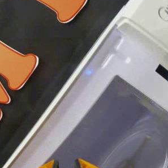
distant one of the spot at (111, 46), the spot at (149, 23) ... The spot at (111, 46)
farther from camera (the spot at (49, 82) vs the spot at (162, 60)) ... The spot at (49, 82)
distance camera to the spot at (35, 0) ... 0.578 meters
